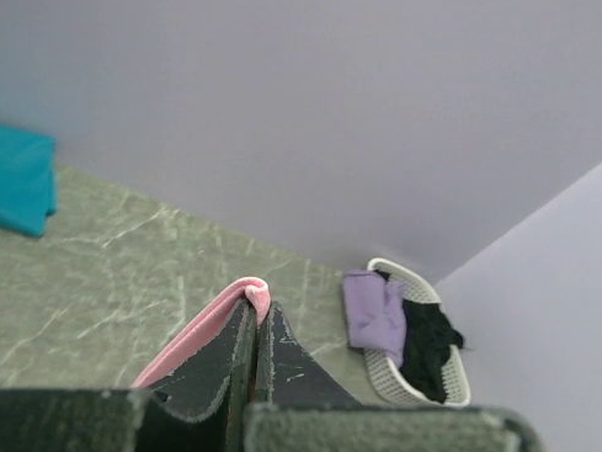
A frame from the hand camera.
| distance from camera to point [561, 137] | 97.0 centimeters |
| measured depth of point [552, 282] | 100.9 centimeters |
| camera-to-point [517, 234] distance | 112.0 centimeters |
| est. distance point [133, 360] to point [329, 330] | 43.7 centimeters |
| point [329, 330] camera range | 100.6 centimeters |
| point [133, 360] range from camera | 69.6 centimeters |
